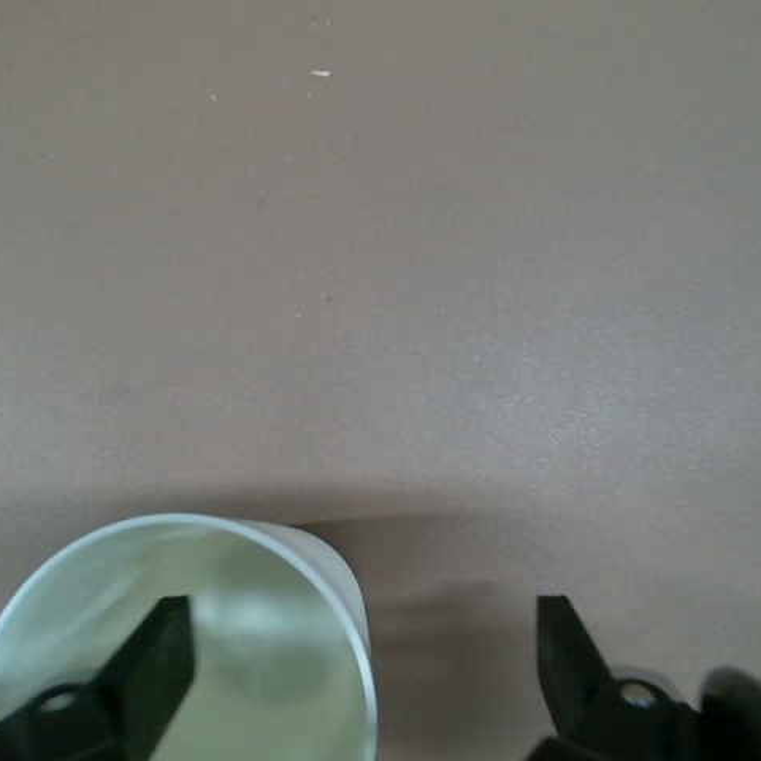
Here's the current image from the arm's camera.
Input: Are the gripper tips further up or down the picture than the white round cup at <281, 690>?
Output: Up.
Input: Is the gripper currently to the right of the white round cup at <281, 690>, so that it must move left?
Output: Yes.
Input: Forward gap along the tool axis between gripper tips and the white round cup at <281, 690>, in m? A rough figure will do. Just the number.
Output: 0.02
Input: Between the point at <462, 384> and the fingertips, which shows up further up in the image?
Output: The point at <462, 384>.
